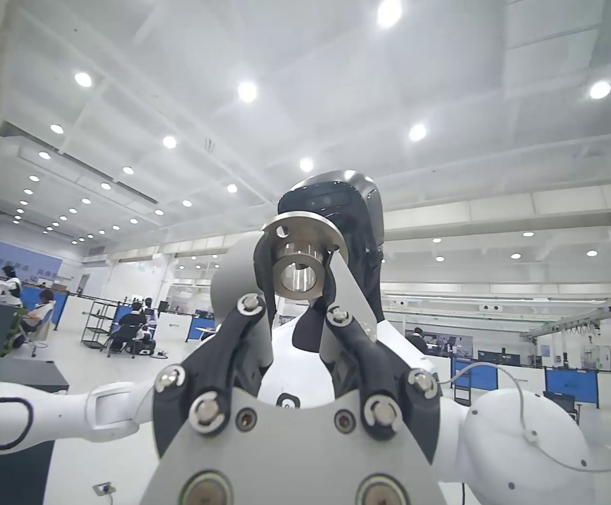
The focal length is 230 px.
Going straight from the metal flange at 298,241 to the spot at pixel 116,490 covers 2.33 m.
The scene depth at the metal flange at 298,241 is 0.13 m.
The nearer to the camera, of the spot at pixel 409,258 and the spot at pixel 102,346, is the spot at pixel 102,346.
Measured in 3D, the distance from the spot at pixel 407,290 to the spot at pixel 102,346 is 7.99 m.
